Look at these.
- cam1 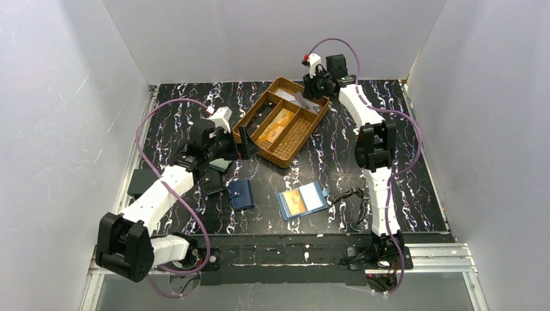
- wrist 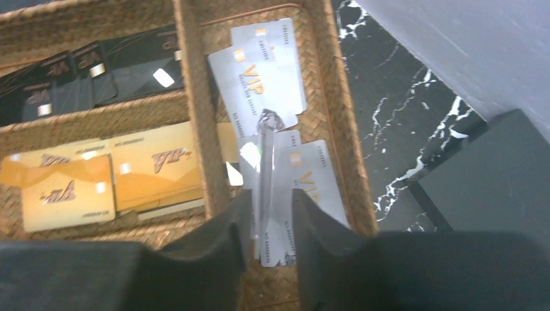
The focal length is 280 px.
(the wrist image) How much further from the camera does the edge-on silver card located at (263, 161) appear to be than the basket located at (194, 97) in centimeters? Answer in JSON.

{"estimate_cm": 4.6}

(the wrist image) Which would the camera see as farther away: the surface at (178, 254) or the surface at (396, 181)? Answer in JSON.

{"estimate": "surface at (396, 181)"}

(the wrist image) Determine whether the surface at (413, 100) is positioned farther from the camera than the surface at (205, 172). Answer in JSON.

{"estimate": true}

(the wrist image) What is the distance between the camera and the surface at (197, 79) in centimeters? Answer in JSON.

{"estimate_cm": 20.6}

